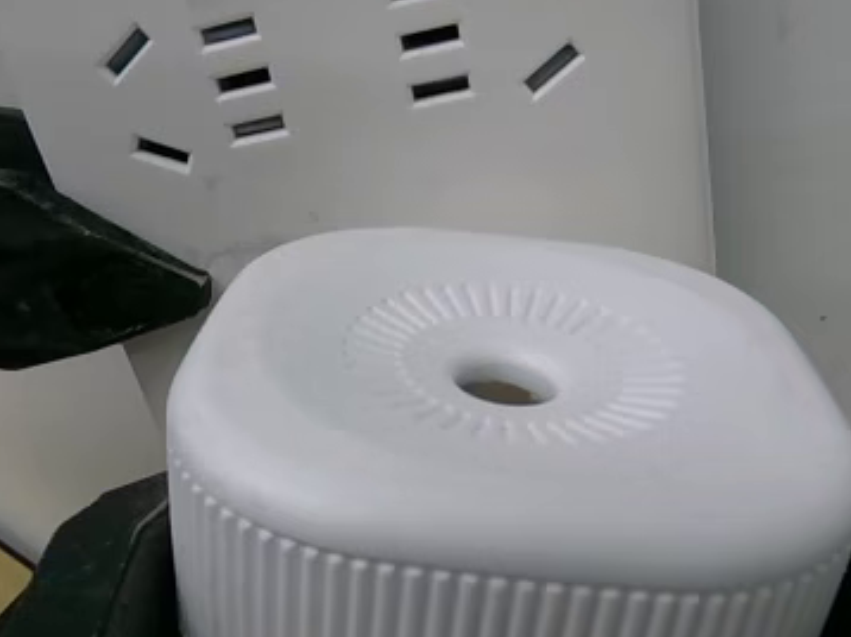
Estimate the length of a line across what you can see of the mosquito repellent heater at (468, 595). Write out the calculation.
Real span ≈ 5.1 cm
Edge pixels: (177, 595), (835, 595)
Apparent span = 835 - 177 = 658 px
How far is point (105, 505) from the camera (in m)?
0.08
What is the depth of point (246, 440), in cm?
6.6
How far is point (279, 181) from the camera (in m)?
0.12
